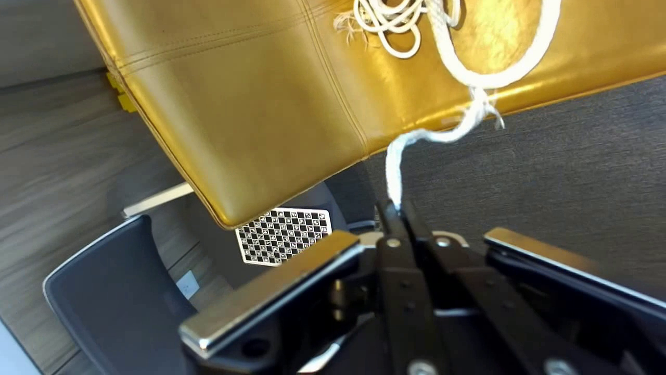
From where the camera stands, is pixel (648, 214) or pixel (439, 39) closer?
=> Pixel (439, 39).
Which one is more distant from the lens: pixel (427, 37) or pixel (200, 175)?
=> Pixel (427, 37).
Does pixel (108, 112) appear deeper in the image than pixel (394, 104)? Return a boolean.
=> True
